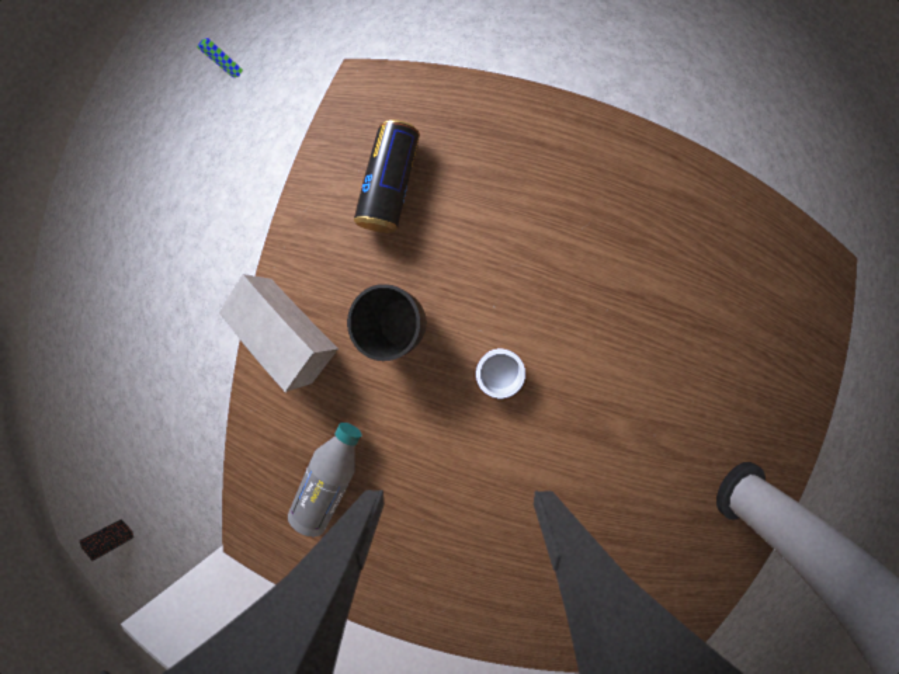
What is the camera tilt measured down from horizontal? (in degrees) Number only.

83

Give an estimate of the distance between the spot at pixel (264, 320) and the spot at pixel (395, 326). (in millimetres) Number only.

157

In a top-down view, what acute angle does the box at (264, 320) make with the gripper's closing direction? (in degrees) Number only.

42

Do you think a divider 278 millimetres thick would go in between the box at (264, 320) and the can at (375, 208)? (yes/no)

No

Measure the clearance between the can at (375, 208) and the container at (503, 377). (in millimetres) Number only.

176

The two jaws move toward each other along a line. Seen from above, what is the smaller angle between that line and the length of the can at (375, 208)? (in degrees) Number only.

79

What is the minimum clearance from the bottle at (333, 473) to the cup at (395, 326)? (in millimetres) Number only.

103

